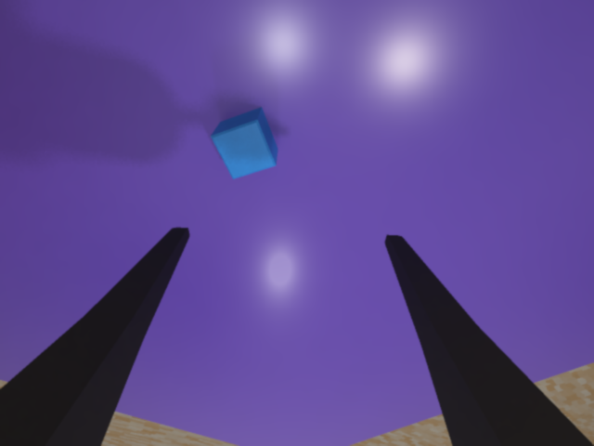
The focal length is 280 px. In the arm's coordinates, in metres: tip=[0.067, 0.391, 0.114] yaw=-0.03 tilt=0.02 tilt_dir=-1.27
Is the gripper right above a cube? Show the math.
Cube: at (246, 143)
Where the gripper would land: (290, 139)
Error right in the picture ≈ -0.030 m
Error up in the picture ≈ 0.008 m
Picture right, in the arm's axes = (cos(yaw), sin(yaw)) = (cos(-0.03), sin(-0.03)) = (1.000, -0.030)
Picture up, in the arm's axes = (-sin(yaw), cos(yaw)) = (0.030, 1.000)
Move = error right * picture right + error up * picture up = -0.030 * (1.000, -0.030) + 0.008 * (0.030, 1.000) = (-0.030, 0.009) m
Target = tip + move = (0.067, 0.391) + (-0.030, 0.009) = (0.037, 0.400) m
Distance to move = sqrt((-0.030)^2 + 0.009^2) = 0.031 m
Lined up (within 0.02 m)? 0.031 >= 0.02, so no
